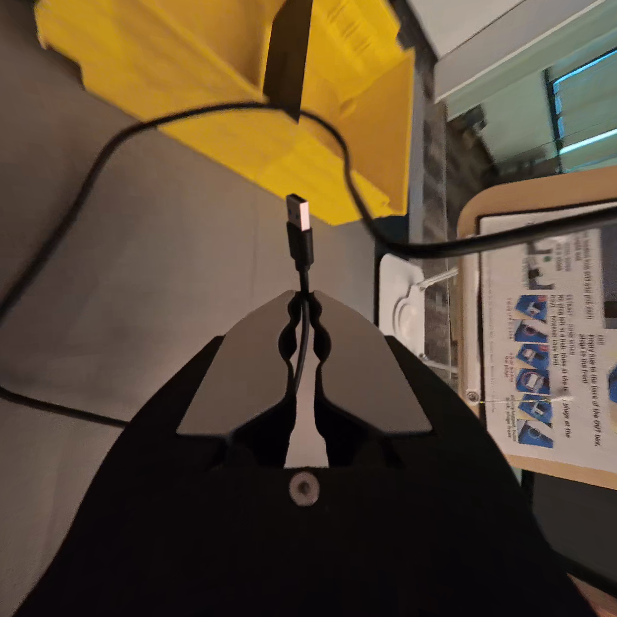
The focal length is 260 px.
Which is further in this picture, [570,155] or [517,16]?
[570,155]

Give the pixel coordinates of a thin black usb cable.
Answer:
(305,333)

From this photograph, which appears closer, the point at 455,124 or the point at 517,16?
the point at 517,16

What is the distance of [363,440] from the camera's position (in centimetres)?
6.5

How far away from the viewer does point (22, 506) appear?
0.157 meters

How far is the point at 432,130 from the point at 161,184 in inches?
124.81

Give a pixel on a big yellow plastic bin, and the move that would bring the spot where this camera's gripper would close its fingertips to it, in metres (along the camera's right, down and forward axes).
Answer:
[207, 83], offset (-0.062, -0.133, 0.015)

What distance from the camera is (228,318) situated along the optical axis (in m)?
0.252

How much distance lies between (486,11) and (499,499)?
3.697m

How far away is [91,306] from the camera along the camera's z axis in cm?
18.3

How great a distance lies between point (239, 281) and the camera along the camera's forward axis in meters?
0.261

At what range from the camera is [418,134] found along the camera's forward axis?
563 millimetres

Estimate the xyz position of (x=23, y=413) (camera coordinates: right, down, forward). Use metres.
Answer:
(-0.175, 0.064, 0.159)

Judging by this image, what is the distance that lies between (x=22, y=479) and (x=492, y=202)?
507 millimetres

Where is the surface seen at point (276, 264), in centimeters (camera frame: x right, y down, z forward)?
(-3.6, -5.0, 29.2)

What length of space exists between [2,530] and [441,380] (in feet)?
0.837

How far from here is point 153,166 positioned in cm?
21.3

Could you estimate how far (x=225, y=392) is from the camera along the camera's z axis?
75mm

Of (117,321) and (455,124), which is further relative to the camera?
(455,124)
